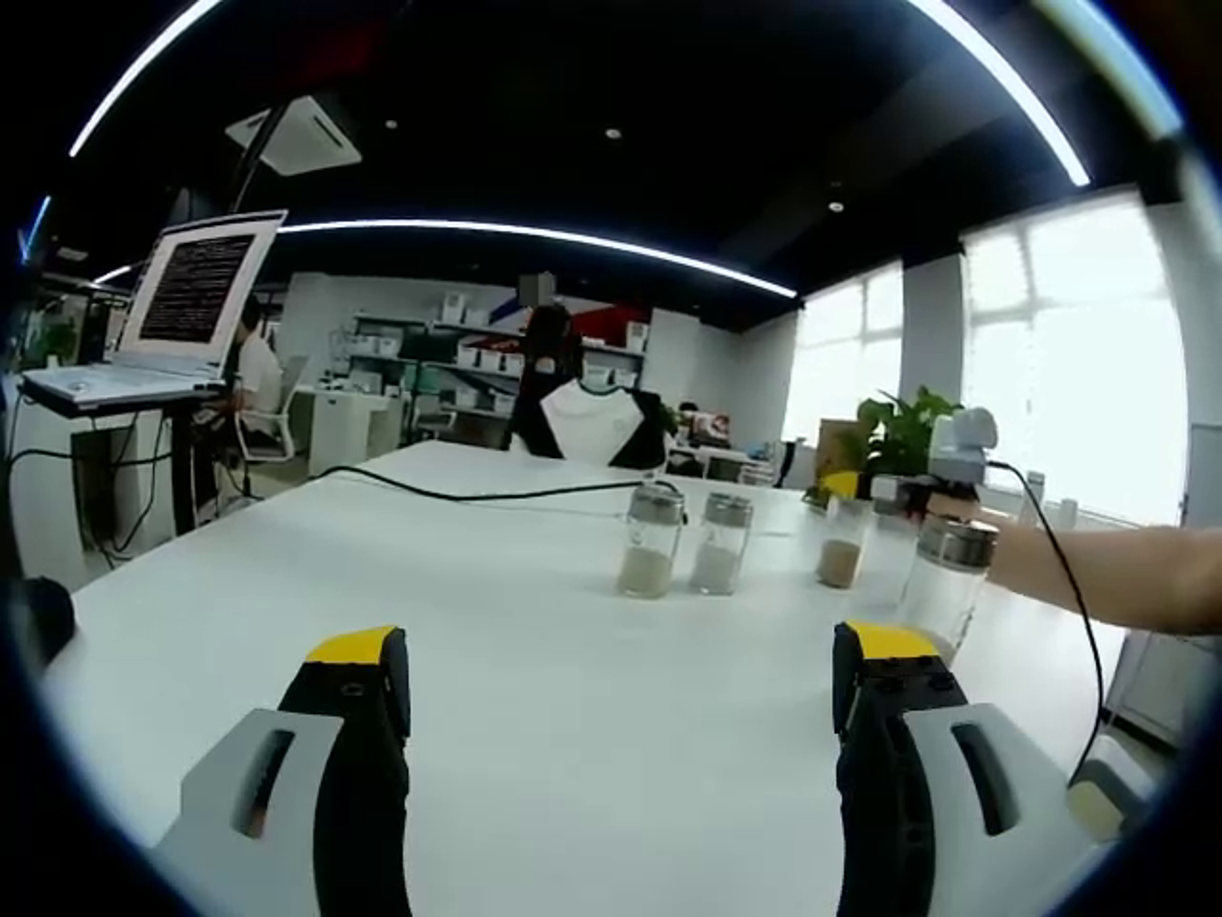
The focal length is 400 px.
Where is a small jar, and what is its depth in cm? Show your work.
Pixel: (655, 514)
Endpoints: (629, 536), (676, 546)
Span in the image = √((676 - 629)² + (546 - 536)²) = 48 px
True span ≈ 4.0 cm
Distance from the camera = focal length · true span / span in the image = 400 · 4.0 / 48 = 33.3 cm
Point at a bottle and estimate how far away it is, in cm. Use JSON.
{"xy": [957, 549], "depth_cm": 16.2}
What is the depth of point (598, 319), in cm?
499.9
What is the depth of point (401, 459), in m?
0.70
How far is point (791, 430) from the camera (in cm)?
385.0
